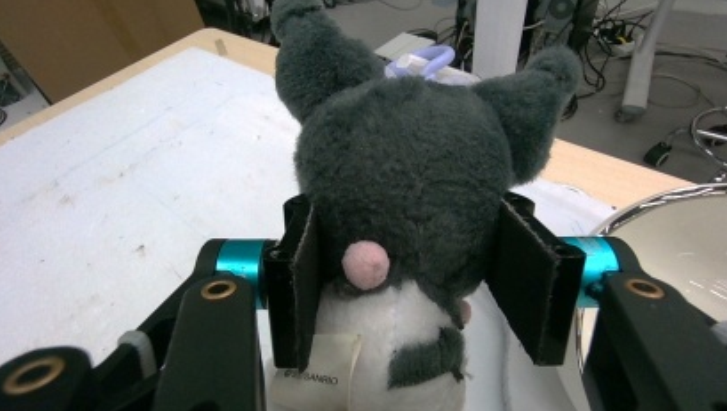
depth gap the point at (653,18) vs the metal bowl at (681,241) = 1.282 m
